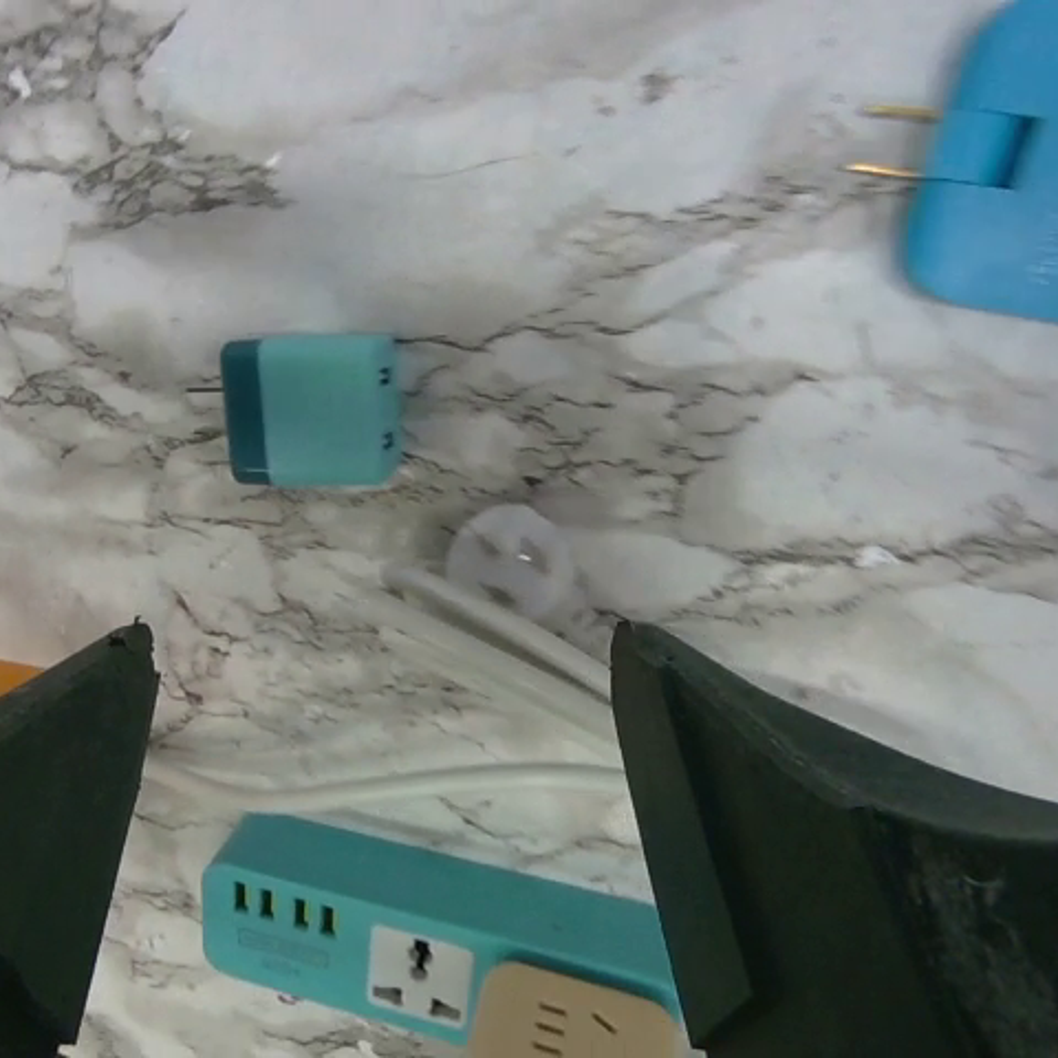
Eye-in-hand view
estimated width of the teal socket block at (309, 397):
4.8 centimetres
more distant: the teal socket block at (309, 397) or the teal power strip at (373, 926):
The teal power strip
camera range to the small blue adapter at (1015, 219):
18.7 centimetres
